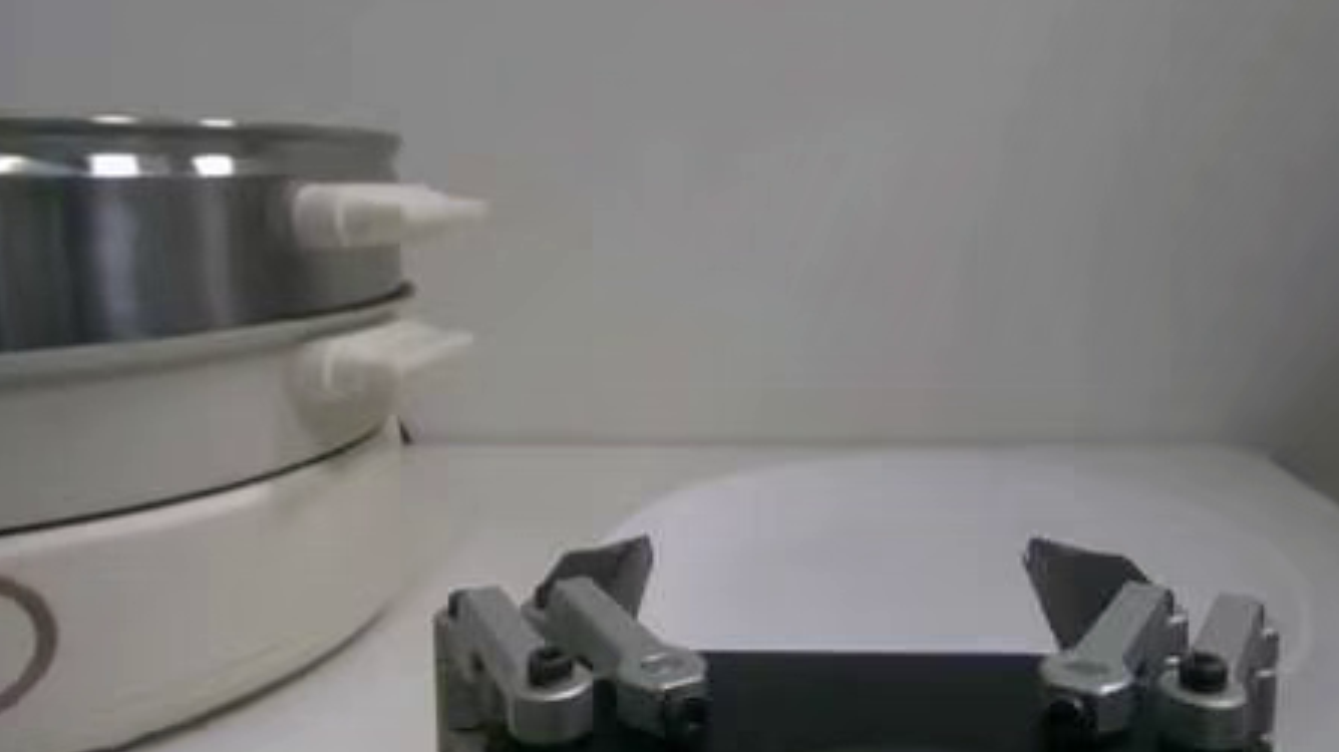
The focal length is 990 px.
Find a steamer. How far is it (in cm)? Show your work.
Position in the image: (94, 461)
Edges: (153, 118), (153, 735)
Span in the image = 735 - 118 = 617 px
True span ≈ 21.6 cm
Depth = focal length × true span / span in the image = 990 × 21.6 / 617 = 34.7 cm
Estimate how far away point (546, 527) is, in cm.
58.0
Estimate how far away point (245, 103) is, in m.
0.72
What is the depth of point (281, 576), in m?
0.38
